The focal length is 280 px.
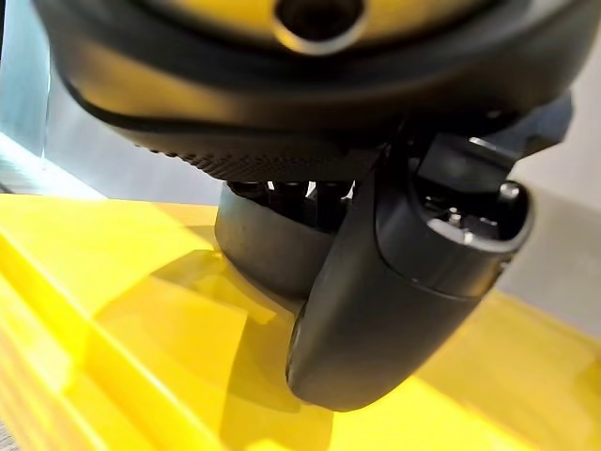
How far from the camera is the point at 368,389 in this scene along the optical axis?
0.077m

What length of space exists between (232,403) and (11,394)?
7.6 centimetres

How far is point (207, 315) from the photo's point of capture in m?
0.118

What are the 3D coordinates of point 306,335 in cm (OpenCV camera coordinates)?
(-0.2, 2.8, 8.0)

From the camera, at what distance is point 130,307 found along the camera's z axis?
0.108 m

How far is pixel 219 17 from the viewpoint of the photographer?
4.1 centimetres

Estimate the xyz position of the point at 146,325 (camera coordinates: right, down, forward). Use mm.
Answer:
(-60, 32, 103)

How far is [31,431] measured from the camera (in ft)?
0.288

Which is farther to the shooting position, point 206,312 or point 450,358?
point 450,358

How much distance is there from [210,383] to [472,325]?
0.651ft

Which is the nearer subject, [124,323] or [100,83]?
[100,83]

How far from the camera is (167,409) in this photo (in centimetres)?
8.1

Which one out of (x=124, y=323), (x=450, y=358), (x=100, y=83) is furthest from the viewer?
(x=450, y=358)

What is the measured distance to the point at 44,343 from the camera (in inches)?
3.74

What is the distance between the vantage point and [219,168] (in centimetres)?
8.1

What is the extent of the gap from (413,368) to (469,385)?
99 mm

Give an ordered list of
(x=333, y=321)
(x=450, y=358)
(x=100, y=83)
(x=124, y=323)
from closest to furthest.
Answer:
(x=100, y=83) < (x=333, y=321) < (x=124, y=323) < (x=450, y=358)

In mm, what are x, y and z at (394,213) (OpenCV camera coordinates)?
(15, -4, 53)

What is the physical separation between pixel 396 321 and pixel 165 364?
0.075 metres

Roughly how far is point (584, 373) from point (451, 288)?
9.26 inches

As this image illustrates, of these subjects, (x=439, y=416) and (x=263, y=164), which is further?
(x=439, y=416)

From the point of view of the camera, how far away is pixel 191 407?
8.1cm
